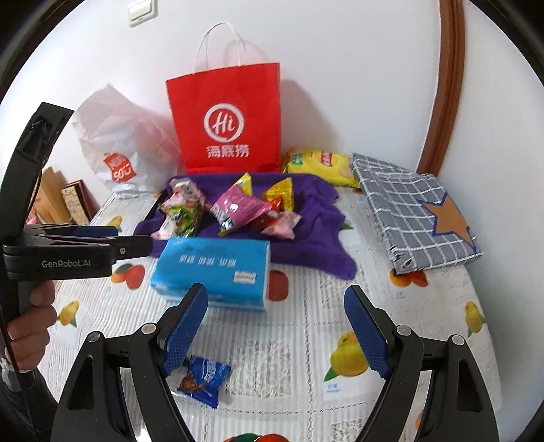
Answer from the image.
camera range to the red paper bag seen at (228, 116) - 0.359 m
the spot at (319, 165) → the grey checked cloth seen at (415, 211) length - 0.243 m
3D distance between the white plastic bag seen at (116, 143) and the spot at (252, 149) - 0.309 m
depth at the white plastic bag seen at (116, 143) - 0.327 m
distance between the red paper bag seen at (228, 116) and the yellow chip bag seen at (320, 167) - 0.231 m
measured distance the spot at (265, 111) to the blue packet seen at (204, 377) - 0.427 m
